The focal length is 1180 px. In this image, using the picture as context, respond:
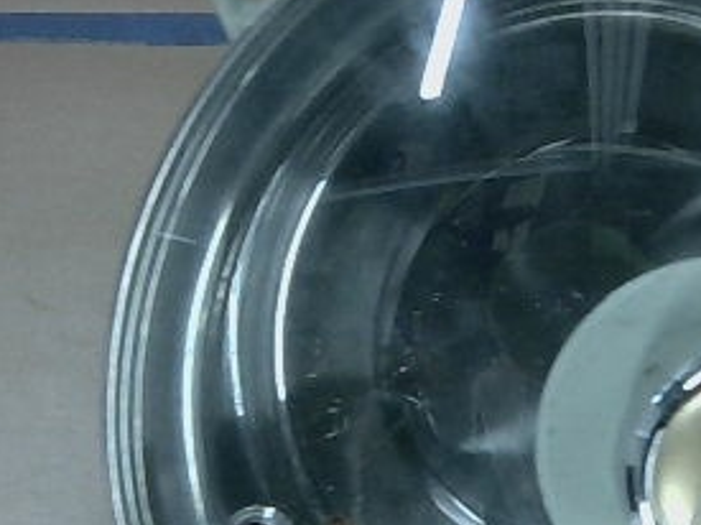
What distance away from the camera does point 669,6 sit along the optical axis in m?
0.272

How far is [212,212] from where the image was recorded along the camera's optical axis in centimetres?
25.6

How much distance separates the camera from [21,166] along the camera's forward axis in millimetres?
383

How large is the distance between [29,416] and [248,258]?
0.155 m

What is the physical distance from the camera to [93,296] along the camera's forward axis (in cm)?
38.5

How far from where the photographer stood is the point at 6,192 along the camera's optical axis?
384mm

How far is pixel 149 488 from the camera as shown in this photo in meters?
0.254

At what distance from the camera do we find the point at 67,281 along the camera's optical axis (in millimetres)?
385

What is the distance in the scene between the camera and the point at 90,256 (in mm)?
384

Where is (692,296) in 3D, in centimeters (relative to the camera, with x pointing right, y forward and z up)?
(6.2, 20.9, -0.6)

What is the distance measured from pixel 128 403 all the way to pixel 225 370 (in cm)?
2.4

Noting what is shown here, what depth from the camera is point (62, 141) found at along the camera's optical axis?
381 millimetres

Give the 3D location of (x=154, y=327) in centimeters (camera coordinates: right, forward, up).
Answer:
(-4.1, 25.3, -1.4)

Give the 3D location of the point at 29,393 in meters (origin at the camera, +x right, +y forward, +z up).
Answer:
(-0.101, 0.390, -0.042)

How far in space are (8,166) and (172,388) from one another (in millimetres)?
154
